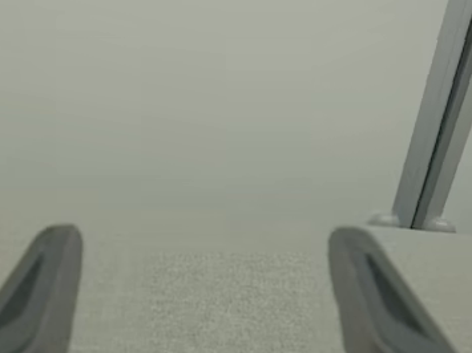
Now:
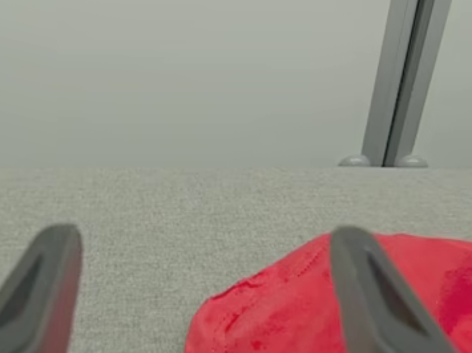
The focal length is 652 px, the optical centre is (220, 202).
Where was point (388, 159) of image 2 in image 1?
[417, 222]
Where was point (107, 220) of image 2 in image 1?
[150, 258]
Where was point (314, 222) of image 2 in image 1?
hidden
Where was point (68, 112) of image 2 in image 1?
[114, 151]
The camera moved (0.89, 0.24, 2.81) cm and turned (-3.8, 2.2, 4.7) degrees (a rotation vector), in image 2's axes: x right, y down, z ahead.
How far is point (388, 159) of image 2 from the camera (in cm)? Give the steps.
Match in image 1: (417, 222)
Lens distortion: small
Corrected for the turn = (417, 222) rotated by (3.8, -2.2, -4.7) degrees = (389, 164)
Disparity in y = 164 - 159 = 5 px, too small to triangulate
Depth by eye ~ 78.5 cm
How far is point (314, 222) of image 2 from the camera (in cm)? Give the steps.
Match in image 1: hidden, so can't triangulate
Depth by eye ~ 36.6 cm
